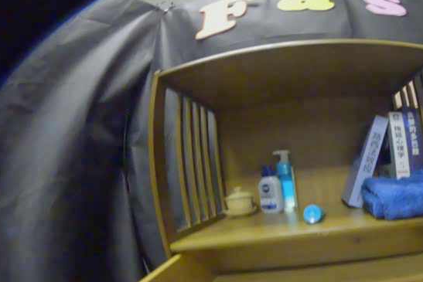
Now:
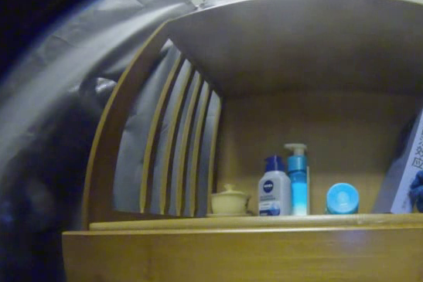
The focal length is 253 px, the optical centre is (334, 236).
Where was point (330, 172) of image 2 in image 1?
[310, 168]
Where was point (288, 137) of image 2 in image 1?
[274, 141]
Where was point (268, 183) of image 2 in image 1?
[265, 186]
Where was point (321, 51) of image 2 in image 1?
[291, 78]
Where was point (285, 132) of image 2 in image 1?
[271, 136]
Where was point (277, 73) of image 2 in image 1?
[258, 93]
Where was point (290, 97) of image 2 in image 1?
[271, 107]
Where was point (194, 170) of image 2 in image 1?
[210, 180]
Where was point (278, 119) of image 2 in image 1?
[264, 127]
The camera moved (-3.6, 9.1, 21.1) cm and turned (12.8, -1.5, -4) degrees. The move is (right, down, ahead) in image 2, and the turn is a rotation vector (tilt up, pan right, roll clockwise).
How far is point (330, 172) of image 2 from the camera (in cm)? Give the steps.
Same point in image 1: (310, 168)
Lens distortion: too large to triangulate
Depth by eye ≈ 53.5 cm
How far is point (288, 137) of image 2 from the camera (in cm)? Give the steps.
Same point in image 1: (274, 141)
Lens distortion: too large to triangulate
Depth by eye ≈ 52.7 cm
